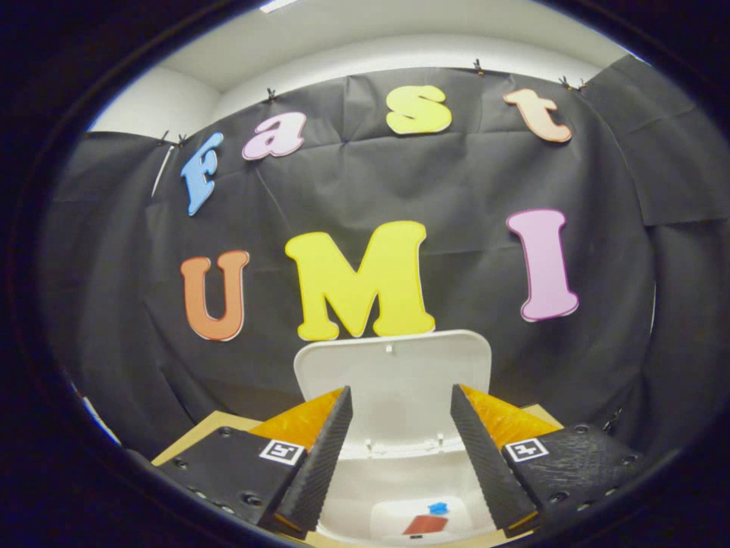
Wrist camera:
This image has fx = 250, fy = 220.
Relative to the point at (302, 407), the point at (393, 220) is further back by 46 cm.
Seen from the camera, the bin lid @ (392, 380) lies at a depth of 21 cm.
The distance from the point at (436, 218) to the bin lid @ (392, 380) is 46 cm.
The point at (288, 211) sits 61 cm from the camera.
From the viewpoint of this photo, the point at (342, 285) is 58 cm away.
